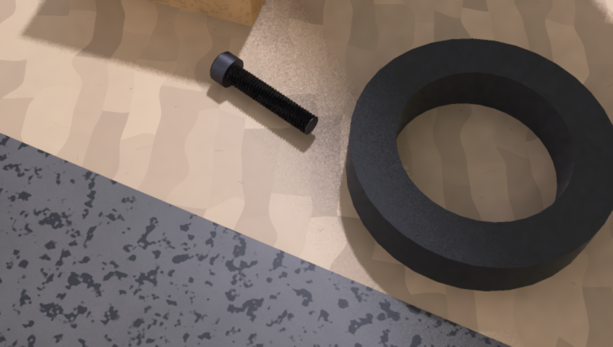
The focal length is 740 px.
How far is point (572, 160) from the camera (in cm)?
31.6
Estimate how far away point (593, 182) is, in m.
0.31
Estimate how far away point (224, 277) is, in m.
0.31
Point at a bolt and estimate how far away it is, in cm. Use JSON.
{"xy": [260, 92], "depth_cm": 34.2}
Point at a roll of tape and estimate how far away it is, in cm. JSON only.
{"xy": [451, 235], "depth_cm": 29.3}
